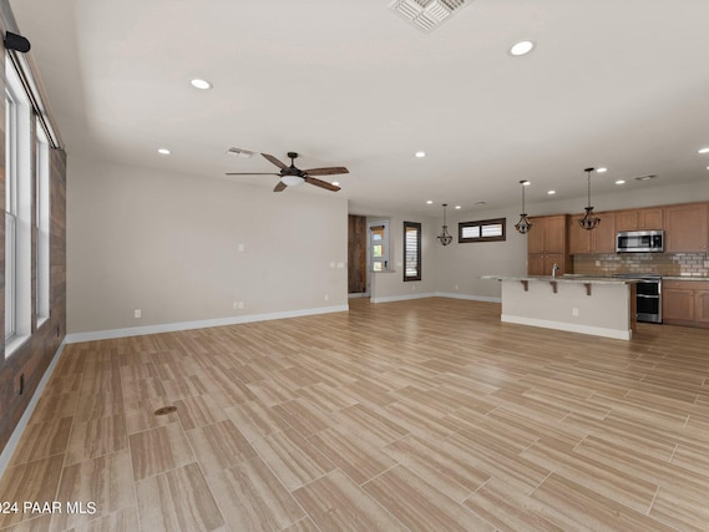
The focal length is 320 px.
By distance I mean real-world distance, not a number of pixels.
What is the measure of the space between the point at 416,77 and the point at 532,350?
3.61 m

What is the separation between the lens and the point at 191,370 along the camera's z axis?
362 centimetres

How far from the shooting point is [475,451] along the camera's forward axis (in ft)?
6.40

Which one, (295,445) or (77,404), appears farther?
(77,404)

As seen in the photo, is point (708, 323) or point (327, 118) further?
point (708, 323)

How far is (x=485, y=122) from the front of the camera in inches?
135

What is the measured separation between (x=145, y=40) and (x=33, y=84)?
1073 millimetres

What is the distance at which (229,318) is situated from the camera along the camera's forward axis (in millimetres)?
6199

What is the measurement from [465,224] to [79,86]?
9.30 meters

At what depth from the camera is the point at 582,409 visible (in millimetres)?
2458

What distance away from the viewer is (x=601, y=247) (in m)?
6.70

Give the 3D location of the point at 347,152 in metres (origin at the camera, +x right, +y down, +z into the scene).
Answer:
(-0.09, -1.59, 4.47)

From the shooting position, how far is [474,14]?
190 centimetres

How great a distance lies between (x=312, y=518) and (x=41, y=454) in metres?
1.85

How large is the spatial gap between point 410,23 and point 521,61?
0.97 meters

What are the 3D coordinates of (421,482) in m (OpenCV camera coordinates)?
(0.37, 1.17, 1.69)

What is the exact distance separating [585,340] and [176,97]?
19.6 ft

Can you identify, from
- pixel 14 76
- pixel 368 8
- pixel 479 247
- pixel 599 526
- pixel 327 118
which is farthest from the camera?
pixel 479 247

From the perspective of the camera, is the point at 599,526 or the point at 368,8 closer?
the point at 599,526

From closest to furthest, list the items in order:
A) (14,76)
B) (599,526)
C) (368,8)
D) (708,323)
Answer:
(599,526) → (368,8) → (14,76) → (708,323)

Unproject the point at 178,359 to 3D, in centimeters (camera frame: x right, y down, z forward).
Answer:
(-215, 115, 404)

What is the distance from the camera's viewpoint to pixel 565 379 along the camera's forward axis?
3.09m

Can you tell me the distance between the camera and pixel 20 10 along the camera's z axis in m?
2.05
